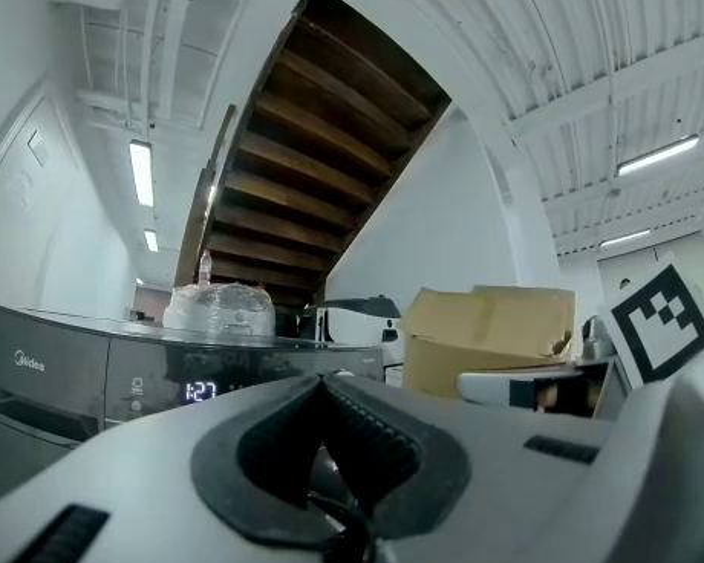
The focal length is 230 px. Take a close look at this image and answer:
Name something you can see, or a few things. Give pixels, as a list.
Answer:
- machine (57, 381)

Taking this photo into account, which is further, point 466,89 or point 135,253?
point 135,253

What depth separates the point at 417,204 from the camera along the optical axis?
5.707 feet

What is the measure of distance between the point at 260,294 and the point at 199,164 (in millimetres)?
1780

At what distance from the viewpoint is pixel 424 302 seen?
962 mm

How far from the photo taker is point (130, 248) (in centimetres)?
295.2

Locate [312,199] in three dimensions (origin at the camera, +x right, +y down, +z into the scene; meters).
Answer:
(-0.299, -0.649, 1.731)

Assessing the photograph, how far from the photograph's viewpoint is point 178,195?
7.577 feet

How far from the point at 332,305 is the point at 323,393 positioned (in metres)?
1.354

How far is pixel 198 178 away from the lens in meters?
2.044

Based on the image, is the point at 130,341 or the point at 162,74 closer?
the point at 130,341

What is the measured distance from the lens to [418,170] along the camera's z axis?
1745mm

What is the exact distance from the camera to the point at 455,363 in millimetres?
729

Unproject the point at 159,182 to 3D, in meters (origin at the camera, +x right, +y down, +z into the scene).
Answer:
(-2.278, -1.174, 2.043)

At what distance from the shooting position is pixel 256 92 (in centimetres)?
96.7

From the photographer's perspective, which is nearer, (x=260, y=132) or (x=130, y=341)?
(x=130, y=341)

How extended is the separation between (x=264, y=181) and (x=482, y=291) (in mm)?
1595

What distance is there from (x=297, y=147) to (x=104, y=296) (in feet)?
11.328
